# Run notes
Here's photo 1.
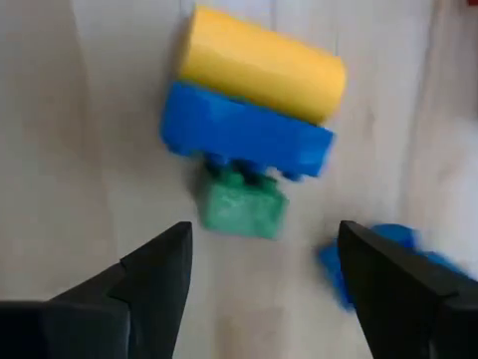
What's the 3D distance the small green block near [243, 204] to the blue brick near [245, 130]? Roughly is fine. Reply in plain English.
My estimate is 4cm.
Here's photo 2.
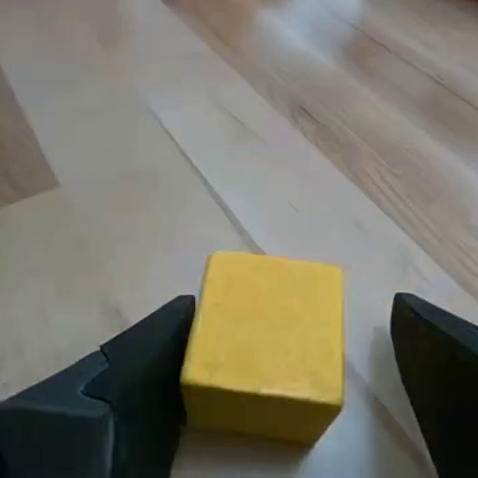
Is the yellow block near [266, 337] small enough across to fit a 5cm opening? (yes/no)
Yes
